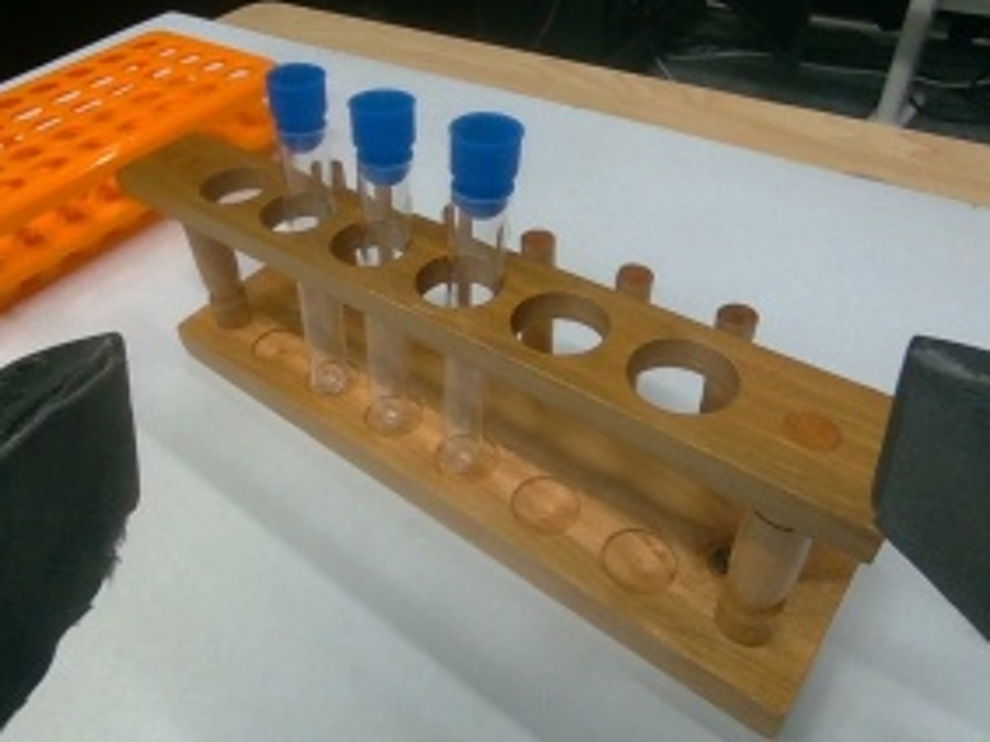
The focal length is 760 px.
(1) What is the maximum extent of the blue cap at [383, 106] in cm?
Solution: approximately 2.3 centimetres
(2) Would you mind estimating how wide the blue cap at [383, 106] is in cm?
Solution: approximately 1.4 centimetres
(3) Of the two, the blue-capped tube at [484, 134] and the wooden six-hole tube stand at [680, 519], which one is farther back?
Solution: the wooden six-hole tube stand
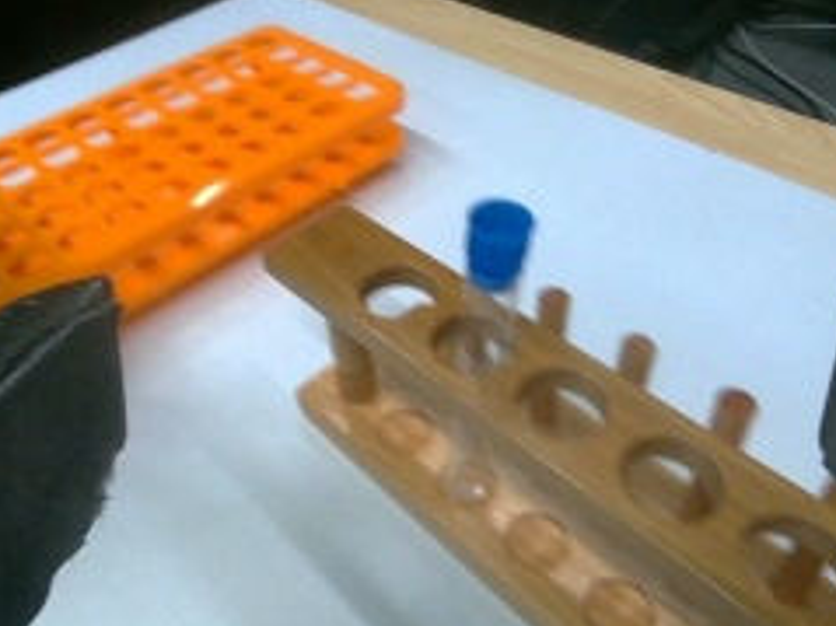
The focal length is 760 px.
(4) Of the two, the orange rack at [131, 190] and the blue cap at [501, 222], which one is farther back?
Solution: the orange rack
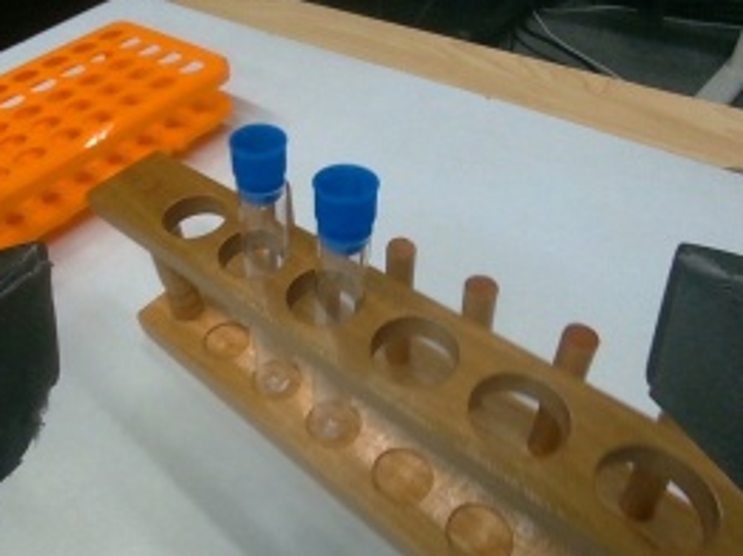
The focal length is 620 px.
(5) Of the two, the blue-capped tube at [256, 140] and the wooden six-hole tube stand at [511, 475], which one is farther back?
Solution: the blue-capped tube
